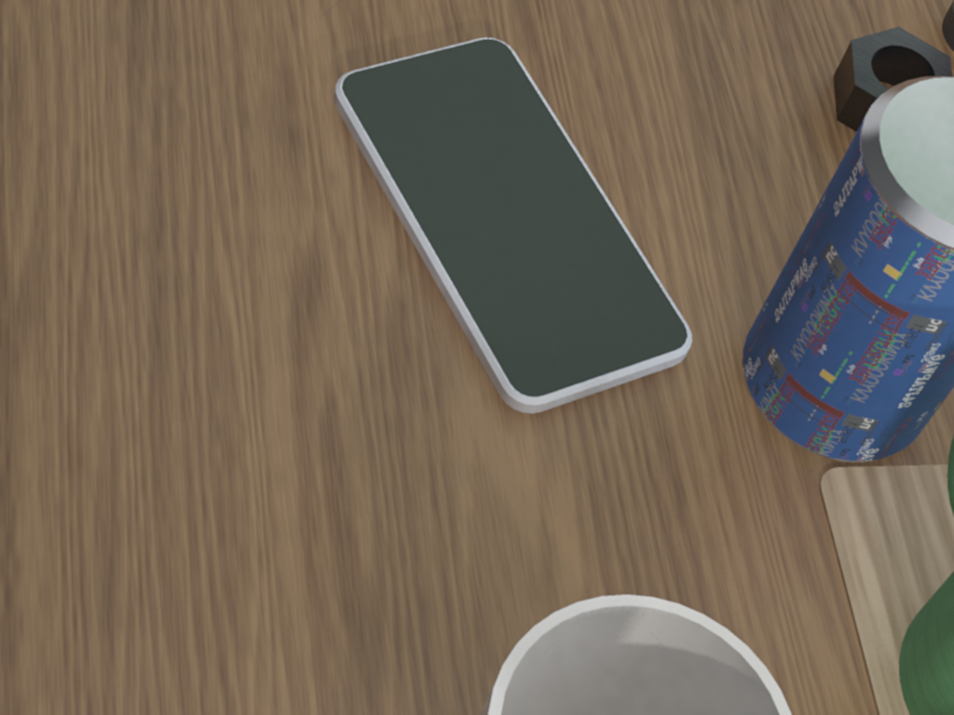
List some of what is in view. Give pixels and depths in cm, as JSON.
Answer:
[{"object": "phone", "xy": [511, 224], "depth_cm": 64.7}]

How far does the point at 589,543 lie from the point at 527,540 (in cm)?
1.9

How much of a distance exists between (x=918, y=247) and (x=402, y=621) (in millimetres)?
184

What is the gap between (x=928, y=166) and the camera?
540 millimetres

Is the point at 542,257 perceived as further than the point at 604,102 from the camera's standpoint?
No

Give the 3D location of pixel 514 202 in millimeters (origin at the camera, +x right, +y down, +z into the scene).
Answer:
(13, -53, 653)

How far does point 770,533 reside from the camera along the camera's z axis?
0.609 metres

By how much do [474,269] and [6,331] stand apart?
152 millimetres

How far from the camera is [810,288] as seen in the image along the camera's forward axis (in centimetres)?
58.2

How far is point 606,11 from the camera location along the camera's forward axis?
72.3cm

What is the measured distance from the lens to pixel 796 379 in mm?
605

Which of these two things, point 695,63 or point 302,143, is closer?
point 302,143

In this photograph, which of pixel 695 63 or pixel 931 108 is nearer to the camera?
pixel 931 108

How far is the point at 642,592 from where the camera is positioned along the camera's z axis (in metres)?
0.588

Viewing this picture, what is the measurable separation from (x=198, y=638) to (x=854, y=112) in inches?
12.49

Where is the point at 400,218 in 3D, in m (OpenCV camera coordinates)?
(-0.026, -0.047, 0.648)

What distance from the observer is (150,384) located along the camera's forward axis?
0.596 m

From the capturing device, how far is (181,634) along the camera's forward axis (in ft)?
1.813
